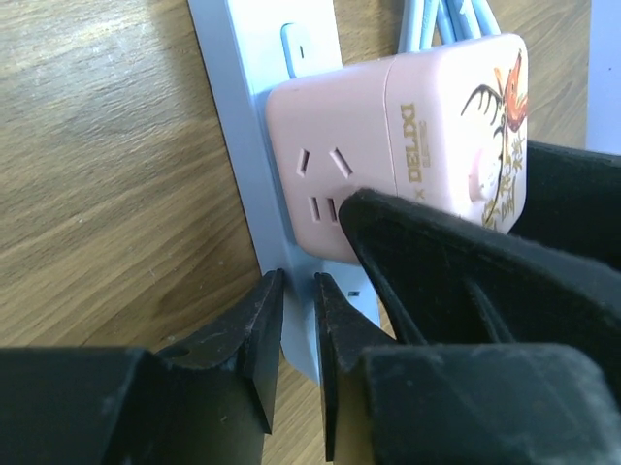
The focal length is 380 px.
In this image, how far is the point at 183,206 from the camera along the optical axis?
13.7 cm

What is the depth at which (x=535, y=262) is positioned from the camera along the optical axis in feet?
0.226

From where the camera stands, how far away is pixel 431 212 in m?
0.083

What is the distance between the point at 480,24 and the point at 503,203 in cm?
12.9

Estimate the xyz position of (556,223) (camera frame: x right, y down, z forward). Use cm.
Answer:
(8.1, -0.5, 12.6)

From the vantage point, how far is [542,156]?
4.72 inches

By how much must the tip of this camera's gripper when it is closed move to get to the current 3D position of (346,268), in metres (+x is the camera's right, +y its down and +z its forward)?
(0.020, -0.003, 0.009)

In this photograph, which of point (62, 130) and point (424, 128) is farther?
point (62, 130)

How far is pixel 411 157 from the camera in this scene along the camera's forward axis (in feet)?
0.285

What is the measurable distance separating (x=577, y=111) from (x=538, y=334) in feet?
1.589

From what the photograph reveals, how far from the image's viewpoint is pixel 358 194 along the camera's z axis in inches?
3.62

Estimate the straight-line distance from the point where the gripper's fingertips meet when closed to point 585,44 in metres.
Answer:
0.471

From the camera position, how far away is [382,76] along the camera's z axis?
0.282 feet

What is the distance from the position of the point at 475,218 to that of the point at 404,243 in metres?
0.020

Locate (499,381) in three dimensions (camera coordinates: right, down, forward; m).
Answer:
(0.016, 0.012, 0.032)

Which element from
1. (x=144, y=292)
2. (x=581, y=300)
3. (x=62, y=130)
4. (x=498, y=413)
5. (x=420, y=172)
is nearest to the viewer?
(x=498, y=413)

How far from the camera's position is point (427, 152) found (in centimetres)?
8.4

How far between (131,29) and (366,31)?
11.3 cm

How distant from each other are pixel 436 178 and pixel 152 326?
0.109 meters

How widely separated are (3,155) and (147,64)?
0.049m

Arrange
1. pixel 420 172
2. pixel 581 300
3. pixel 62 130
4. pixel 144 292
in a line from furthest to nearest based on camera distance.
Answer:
pixel 144 292 → pixel 62 130 → pixel 420 172 → pixel 581 300

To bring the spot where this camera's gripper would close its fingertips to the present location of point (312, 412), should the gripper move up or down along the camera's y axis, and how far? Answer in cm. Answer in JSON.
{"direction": "down", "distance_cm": 7.8}

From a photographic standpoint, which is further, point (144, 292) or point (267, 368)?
point (144, 292)

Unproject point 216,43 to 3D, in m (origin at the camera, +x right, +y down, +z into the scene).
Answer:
(-0.030, -0.061, 0.118)

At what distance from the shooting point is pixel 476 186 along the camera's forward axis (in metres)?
0.088

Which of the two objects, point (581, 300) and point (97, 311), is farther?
point (97, 311)

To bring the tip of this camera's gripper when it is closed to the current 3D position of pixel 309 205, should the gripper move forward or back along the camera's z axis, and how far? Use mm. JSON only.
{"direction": "back", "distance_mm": 31}
